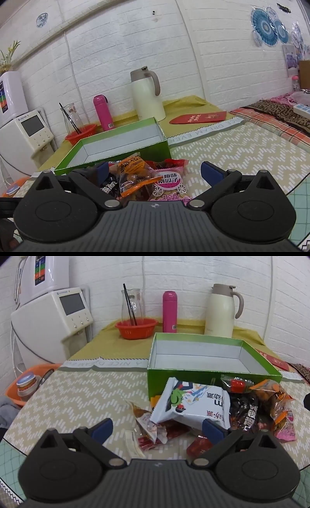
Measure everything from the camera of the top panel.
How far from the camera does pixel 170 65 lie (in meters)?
0.711

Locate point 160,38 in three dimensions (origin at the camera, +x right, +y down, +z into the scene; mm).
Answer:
(24, -459, 664)

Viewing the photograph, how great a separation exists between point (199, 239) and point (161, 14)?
34.34 inches

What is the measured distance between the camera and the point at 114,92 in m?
0.727

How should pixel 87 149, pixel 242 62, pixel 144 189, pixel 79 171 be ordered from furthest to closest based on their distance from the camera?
1. pixel 242 62
2. pixel 87 149
3. pixel 144 189
4. pixel 79 171

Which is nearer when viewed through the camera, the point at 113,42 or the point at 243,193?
the point at 243,193

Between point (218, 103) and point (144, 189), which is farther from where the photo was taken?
point (218, 103)

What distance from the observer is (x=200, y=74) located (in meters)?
0.728

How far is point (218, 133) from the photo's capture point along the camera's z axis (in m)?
0.387

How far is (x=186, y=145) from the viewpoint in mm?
377

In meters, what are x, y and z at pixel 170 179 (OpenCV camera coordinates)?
(0.023, 0.082, 0.212)

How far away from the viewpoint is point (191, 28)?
0.647m

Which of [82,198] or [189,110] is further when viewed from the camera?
[189,110]

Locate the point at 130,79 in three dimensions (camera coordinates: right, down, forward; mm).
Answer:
(-132, -240, 716)

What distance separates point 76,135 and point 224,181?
66.0 cm

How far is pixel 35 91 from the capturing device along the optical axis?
66.5 centimetres

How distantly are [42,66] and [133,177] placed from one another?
0.904 metres

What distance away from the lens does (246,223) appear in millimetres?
37

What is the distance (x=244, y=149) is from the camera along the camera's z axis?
27.4 cm

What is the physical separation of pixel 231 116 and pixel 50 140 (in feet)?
3.063

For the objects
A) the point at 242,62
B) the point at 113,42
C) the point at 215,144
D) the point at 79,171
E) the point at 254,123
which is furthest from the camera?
the point at 242,62

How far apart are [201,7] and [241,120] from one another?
713 millimetres

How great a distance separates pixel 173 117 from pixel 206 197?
1.959 ft
